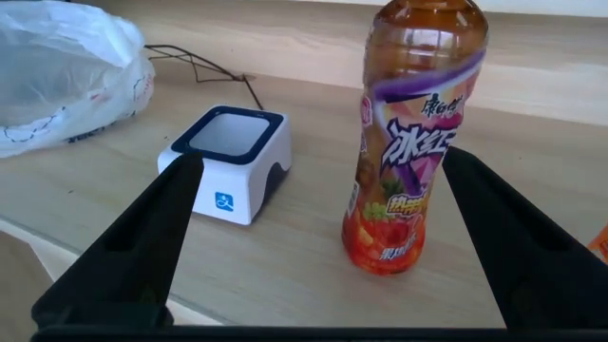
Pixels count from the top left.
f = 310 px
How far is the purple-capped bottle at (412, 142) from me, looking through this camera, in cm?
about 16.8 cm
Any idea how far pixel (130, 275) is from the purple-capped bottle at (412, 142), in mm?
about 144 mm
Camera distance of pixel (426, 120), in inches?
about 6.3 in
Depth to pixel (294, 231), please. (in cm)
about 28.5 cm
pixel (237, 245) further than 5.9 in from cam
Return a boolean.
true
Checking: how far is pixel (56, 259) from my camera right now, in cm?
about 28.6 cm
